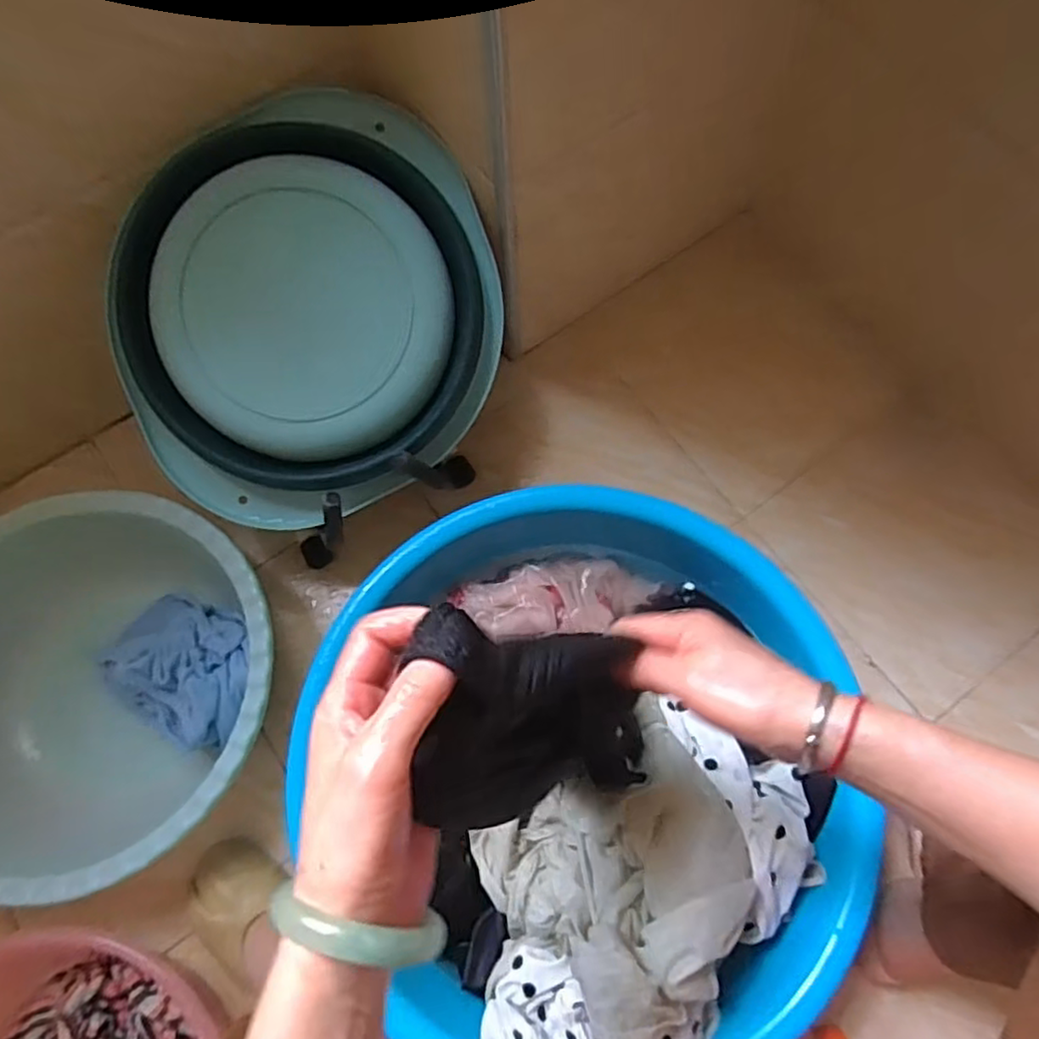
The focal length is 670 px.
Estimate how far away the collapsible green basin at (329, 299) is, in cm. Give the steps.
Edges: (315, 88), (315, 567)
Actual span ≈ 46.7 cm
Span in the image = 567 - 88 = 479 px
Depth = focal length × actual span / span in the image = 670 × 46.7 / 479 = 65.3 cm
